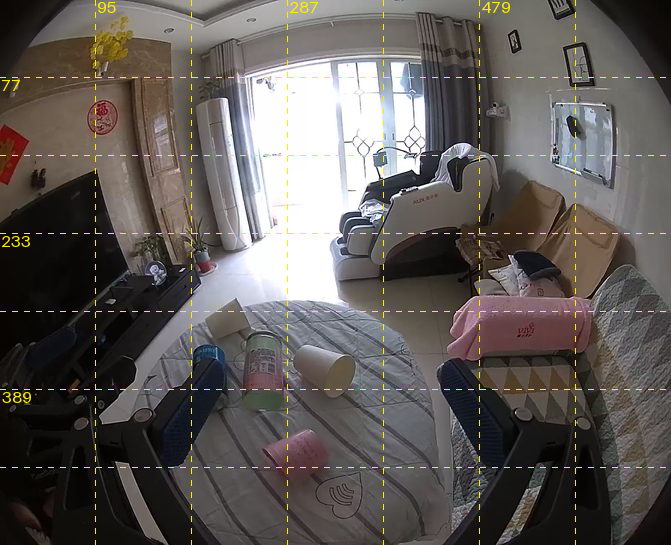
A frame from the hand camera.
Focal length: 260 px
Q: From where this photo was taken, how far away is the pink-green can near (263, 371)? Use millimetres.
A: 380 mm.
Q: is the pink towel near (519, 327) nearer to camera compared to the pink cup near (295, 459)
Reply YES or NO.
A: NO.
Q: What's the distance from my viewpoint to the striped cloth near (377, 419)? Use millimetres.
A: 356 mm.
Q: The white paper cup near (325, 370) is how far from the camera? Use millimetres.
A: 375 mm.
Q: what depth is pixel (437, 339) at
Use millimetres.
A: 1410 mm.
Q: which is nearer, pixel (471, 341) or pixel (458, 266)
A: Pixel (471, 341).
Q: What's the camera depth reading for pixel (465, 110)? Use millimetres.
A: 1840 mm.
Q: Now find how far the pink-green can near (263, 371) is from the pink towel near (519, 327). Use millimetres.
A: 836 mm.
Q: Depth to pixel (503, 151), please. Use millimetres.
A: 1783 mm.
